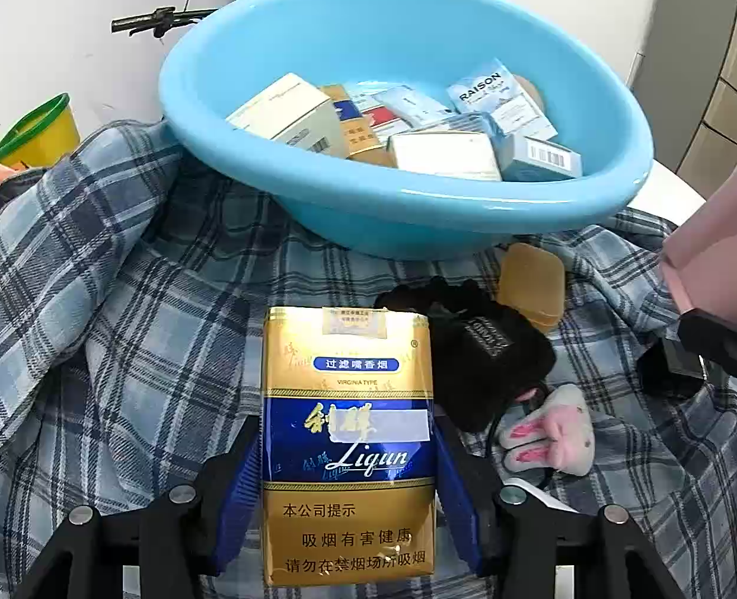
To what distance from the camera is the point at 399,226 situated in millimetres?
170

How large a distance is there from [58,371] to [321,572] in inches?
6.18

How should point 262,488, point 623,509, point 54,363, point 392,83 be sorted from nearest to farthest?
1. point 623,509
2. point 262,488
3. point 54,363
4. point 392,83

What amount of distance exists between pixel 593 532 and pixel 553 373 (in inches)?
5.53

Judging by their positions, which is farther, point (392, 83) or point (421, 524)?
point (392, 83)

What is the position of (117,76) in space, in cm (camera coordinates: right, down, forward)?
(-81.2, -77.3, 82.9)

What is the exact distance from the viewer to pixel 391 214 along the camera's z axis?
0.380ft

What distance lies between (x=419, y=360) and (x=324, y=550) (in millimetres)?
64

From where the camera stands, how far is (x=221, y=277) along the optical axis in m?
0.209

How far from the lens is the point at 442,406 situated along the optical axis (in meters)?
0.152

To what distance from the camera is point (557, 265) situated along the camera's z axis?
0.710ft

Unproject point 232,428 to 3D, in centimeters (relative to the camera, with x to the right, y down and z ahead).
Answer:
(-6.5, 6.2, 15.9)

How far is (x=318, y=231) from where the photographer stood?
0.217 m

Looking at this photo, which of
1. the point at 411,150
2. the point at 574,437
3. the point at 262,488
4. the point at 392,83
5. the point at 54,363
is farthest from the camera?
the point at 392,83

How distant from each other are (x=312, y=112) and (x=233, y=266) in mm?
108

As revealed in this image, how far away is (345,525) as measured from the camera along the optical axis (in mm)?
89

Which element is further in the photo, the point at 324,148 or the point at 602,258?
the point at 602,258

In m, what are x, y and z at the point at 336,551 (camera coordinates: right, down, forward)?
(-0.008, 0.072, 0.086)

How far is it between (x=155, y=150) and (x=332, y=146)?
0.324 ft

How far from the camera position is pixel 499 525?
6.7 cm

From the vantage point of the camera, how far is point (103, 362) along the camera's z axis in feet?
0.428

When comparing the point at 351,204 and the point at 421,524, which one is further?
the point at 351,204

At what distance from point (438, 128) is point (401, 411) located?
0.184 meters
